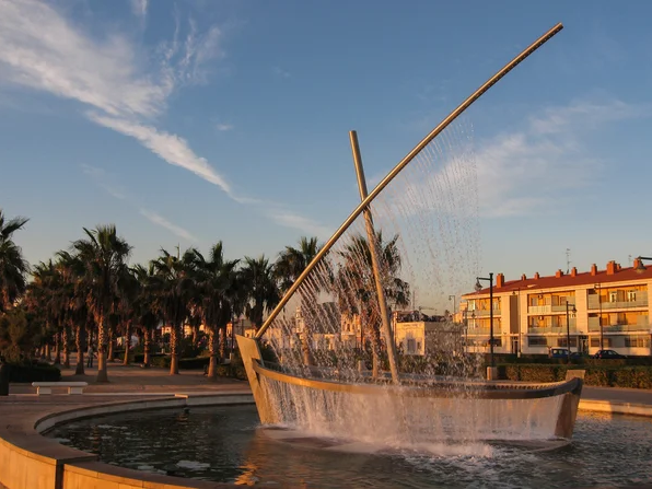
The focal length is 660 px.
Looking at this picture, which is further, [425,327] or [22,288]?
[425,327]

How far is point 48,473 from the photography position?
8375 mm

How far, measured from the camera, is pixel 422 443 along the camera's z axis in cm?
1334

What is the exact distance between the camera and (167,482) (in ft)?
23.5

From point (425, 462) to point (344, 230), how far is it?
550cm

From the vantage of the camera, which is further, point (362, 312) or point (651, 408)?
point (362, 312)

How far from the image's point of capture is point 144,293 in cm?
4337

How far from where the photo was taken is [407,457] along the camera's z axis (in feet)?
39.4

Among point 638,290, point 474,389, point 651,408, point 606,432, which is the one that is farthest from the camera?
point 638,290

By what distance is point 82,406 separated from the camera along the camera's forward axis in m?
17.8

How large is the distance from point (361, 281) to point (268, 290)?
740 centimetres

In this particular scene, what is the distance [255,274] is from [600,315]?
46.6 meters

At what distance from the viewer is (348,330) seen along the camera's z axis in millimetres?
54031

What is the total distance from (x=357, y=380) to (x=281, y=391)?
320cm

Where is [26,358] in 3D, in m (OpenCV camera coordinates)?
(-15.35, 5.84, 33.78)

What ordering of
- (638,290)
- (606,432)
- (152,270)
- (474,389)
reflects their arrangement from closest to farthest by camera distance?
(474,389), (606,432), (152,270), (638,290)

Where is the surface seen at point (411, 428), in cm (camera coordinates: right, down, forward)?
(177, 380, 1360)

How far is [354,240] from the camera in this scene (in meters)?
15.9

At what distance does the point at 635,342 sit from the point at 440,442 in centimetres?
6320

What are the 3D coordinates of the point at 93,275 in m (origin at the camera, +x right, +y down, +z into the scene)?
(-11.96, 1.58, 33.87)

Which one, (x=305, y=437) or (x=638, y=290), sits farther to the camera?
(x=638, y=290)

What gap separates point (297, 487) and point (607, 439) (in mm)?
10288

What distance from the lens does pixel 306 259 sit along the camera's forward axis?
133ft
